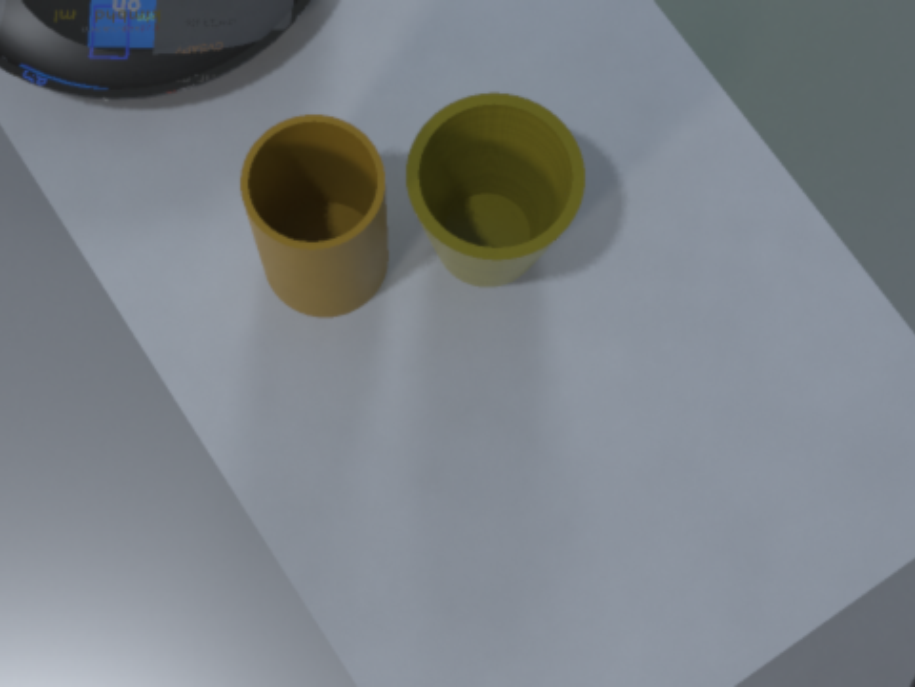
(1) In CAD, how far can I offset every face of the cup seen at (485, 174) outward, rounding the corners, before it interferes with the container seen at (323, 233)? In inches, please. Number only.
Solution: 0.3
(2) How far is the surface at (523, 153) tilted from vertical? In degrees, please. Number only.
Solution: 10
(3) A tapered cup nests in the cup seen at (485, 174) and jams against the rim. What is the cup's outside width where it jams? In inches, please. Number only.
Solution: 2.1
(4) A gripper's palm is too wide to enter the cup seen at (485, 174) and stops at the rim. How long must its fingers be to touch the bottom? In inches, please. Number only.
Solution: 2.3
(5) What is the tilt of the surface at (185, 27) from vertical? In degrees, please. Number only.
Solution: 90
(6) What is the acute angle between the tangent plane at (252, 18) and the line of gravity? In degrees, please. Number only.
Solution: 62
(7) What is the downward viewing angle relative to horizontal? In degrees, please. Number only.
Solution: 74
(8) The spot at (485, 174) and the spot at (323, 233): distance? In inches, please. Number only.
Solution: 2.6
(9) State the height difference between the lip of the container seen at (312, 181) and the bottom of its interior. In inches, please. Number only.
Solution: 3.0
